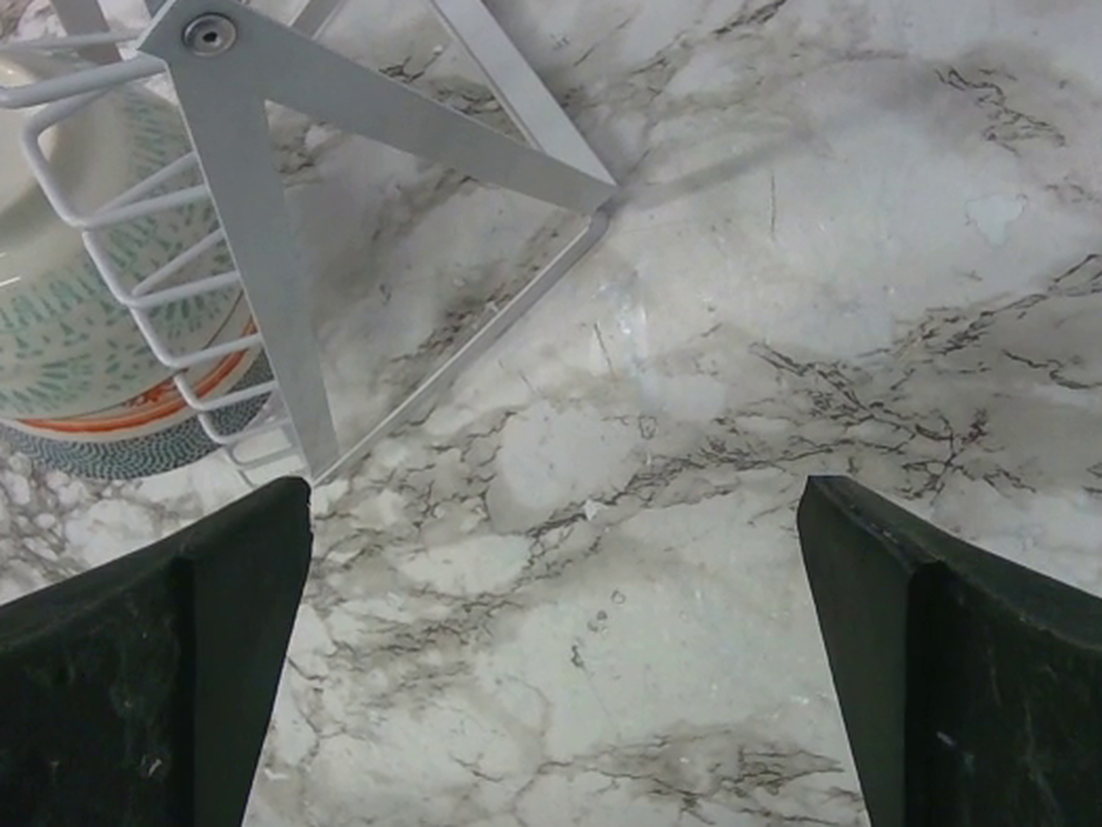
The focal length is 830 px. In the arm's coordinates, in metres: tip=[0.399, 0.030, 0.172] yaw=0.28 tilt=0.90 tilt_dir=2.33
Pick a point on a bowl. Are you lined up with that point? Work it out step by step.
Bowl: at (26, 333)
Spot straight below the gripper: (795, 395)
Gap right in the picture ≈ -0.161 m
Gap up in the picture ≈ 0.026 m
Picture right, in the arm's axes = (cos(yaw), sin(yaw)) = (cos(0.28), sin(0.28)) = (0.961, 0.276)
Picture up, in the arm's axes = (-sin(yaw), cos(yaw)) = (-0.276, 0.961)
Move = gap right × picture right + gap up × picture up = -0.161 × (0.961, 0.276) + 0.026 × (-0.276, 0.961) = (-0.162, -0.019) m
New position = tip + move = (0.399, 0.030) + (-0.162, -0.019) = (0.237, 0.011) m
Length of the move = √((-0.162)² + (-0.019)²) = 0.163 m
Lined up (within 0.02 m)? 0.163 ≥ 0.02, so no
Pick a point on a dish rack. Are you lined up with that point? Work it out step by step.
Dish rack: at (232, 59)
Spot straight below the gripper: (795, 395)
Gap right in the picture ≈ -0.039 m
Gap up in the picture ≈ 0.073 m
Picture right, in the arm's axes = (cos(yaw), sin(yaw)) = (cos(0.28), sin(0.28)) = (0.961, 0.276)
Picture up, in the arm's axes = (-sin(yaw), cos(yaw)) = (-0.276, 0.961)
Move = gap right × picture right + gap up × picture up = -0.039 × (0.961, 0.276) + 0.073 × (-0.276, 0.961) = (-0.058, 0.059) m
New position = tip + move = (0.399, 0.030) + (-0.058, 0.059) = (0.341, 0.089) m
Length of the move = √((-0.058)² + 0.059²) = 0.083 m
Lined up (within 0.02 m)? 0.083 ≥ 0.02, so no
